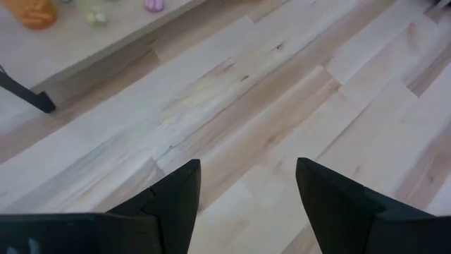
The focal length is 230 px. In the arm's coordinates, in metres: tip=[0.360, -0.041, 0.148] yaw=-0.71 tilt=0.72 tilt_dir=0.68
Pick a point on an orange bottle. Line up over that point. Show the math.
Orange bottle: at (35, 11)
Where the gripper would land: (215, 195)
Gap right in the picture ≈ -0.199 m
Gap up in the picture ≈ 0.180 m
Picture right, in the arm's axes = (cos(yaw), sin(yaw)) = (cos(-0.71), sin(-0.71)) = (0.758, -0.652)
Picture up, in the arm's axes = (-sin(yaw), cos(yaw)) = (0.652, 0.758)
Move = gap right × picture right + gap up × picture up = -0.199 × (0.758, -0.652) + 0.180 × (0.652, 0.758) = (-0.033, 0.266) m
Goal = tip + move = (0.360, -0.041) + (-0.033, 0.266) = (0.327, 0.225) m
Distance to move = √((-0.033)² + 0.266²) = 0.268 m
Already lined up (within 0.02 m)? 0.268 ≥ 0.02, so no
